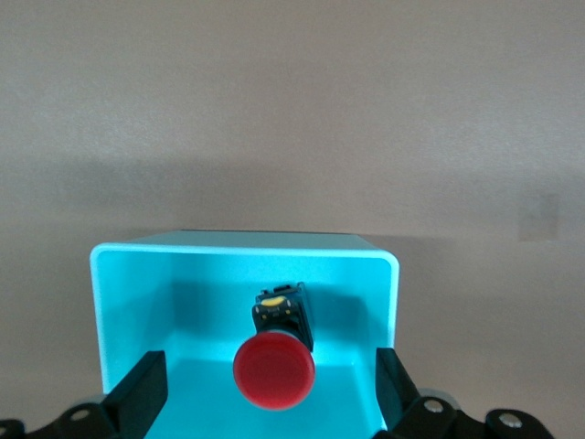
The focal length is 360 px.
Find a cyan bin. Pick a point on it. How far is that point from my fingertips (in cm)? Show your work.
Where the fingertips would meet: pixel (273, 357), depth: about 16.4 cm
Cyan bin: pixel (248, 245), depth: about 18.0 cm
Forward = object depth - fingertip depth = 18.0 - 16.4 = 1.6 cm
Right of the fingertips: about -1.4 cm
Down from the fingertips: about -5.1 cm
Total distance = sqrt(forward^2 + right^2 + down^2) = sqrt(1.6^2 + (-1.4)^2 + (-5.1)^2) = 5.5 cm
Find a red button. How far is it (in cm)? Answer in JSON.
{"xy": [274, 369], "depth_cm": 16.3}
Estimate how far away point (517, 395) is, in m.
0.245
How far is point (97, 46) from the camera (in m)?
0.222
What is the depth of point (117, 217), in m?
0.240
